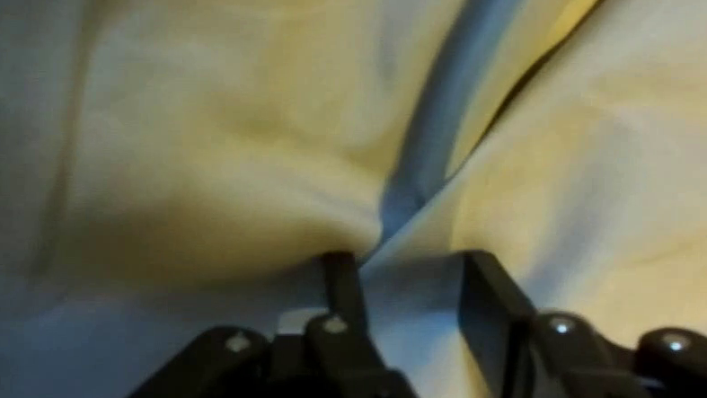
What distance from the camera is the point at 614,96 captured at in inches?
6.74

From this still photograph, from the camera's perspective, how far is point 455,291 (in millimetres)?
166

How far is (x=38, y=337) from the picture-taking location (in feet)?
0.40

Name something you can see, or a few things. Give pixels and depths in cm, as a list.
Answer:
- grey cloth (211, 139): 13.1 cm

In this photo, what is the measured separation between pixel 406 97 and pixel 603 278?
72 millimetres

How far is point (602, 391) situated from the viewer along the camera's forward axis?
102mm

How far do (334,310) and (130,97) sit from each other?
0.196 feet

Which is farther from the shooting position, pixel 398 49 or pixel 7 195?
pixel 398 49

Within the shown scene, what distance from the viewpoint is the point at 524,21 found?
15.1 centimetres

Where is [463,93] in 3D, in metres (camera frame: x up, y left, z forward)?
(0.023, -0.024, 0.153)

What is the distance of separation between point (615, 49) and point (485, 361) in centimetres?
8.1

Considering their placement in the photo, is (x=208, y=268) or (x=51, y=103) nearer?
(x=51, y=103)

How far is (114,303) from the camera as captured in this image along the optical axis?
0.13 meters

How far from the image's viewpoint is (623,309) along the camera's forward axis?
182 mm

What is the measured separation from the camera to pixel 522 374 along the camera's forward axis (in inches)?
5.30

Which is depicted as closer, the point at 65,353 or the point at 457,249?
the point at 65,353

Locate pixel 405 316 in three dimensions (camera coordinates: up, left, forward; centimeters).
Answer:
(-2.9, -1.2, 16.2)
